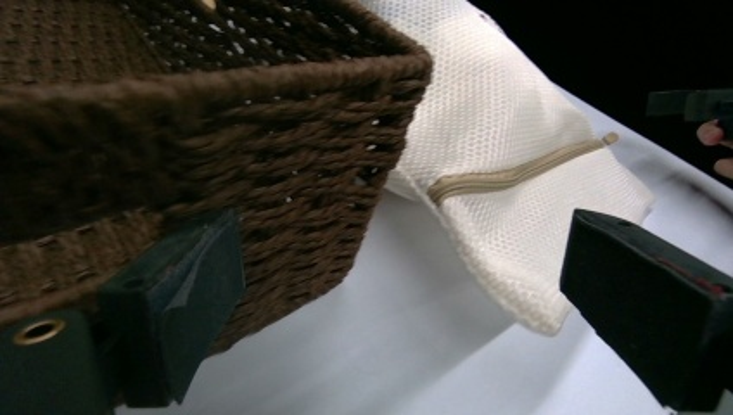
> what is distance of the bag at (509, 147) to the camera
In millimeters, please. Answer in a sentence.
The camera is separated from the bag at (509, 147) by 223 mm.
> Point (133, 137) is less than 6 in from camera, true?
Yes.
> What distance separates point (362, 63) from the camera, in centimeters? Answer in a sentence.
Point (362, 63) has a depth from the camera of 10.1 cm.
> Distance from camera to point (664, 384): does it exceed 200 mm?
No.
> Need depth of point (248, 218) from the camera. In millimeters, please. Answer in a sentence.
The range from the camera to point (248, 218) is 109 mm.
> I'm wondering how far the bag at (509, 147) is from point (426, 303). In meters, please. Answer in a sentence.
The estimated distance from the bag at (509, 147) to point (426, 303) is 0.104 m.
